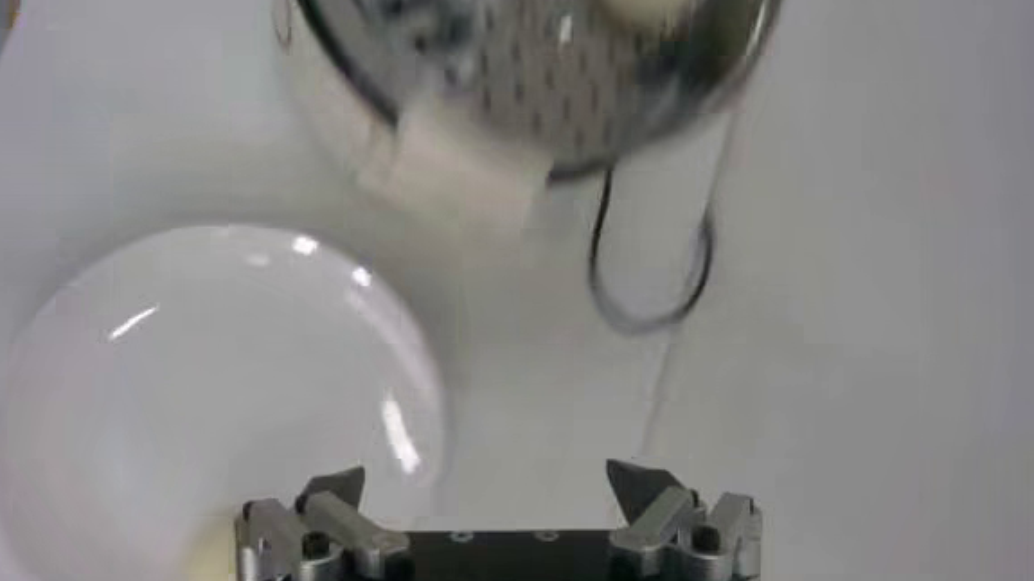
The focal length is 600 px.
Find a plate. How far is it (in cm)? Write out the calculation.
Pixel: (155, 450)
Endpoints: (28, 568), (388, 284)
Apparent size = √((388 − 28)² + (568 − 284)²) = 459 px
Physical size ≈ 31.4 cm
Depth = focal length × physical size ÷ apparent size = 600 × 31.4 ÷ 459 = 41.0 cm
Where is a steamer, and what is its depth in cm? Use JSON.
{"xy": [513, 71], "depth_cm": 36.8}
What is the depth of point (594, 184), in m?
0.554
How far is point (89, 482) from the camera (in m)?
0.412
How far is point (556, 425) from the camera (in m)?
0.546
